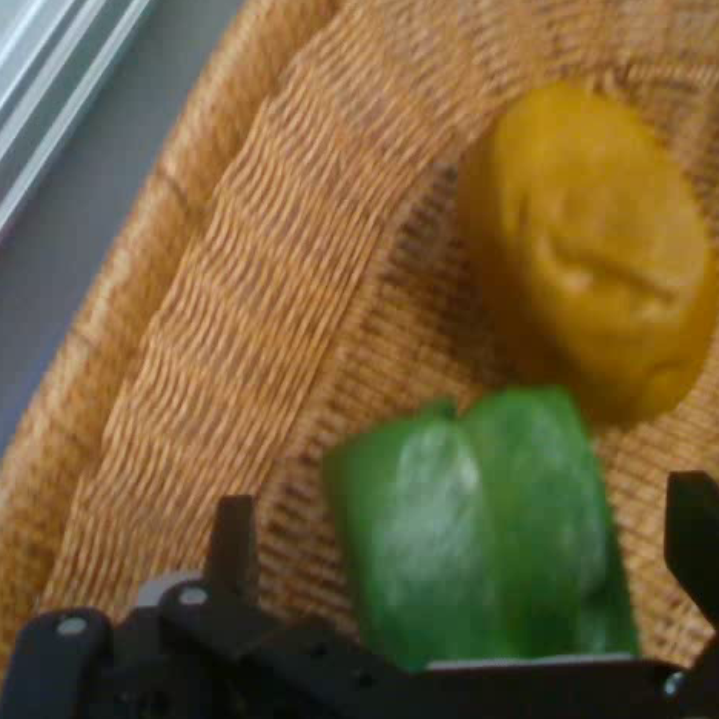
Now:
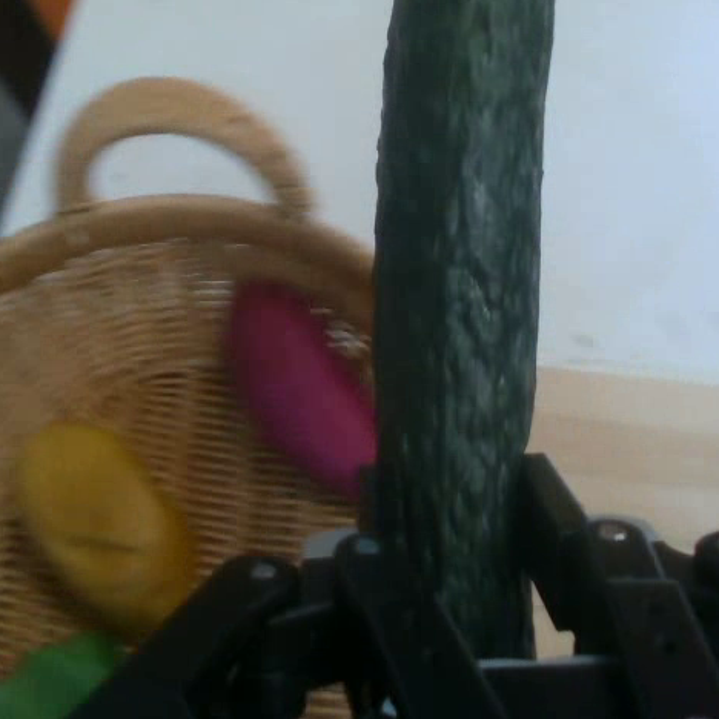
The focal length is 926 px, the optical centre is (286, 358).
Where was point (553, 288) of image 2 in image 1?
out of view
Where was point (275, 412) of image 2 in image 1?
out of view
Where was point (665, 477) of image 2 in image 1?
out of view
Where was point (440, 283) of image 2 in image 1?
out of view
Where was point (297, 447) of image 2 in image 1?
out of view
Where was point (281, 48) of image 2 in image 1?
out of view
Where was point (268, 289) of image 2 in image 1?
out of view
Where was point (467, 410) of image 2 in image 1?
out of view
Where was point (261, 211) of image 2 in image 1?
out of view
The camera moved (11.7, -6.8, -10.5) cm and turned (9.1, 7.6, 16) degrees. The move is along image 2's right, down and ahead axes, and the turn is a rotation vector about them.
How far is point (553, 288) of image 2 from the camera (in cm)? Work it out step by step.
Match in image 1: out of view, so can't triangulate
Depth: about 42.6 cm
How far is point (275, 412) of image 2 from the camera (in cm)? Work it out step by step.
Match in image 1: out of view, so can't triangulate
Depth: about 36.2 cm
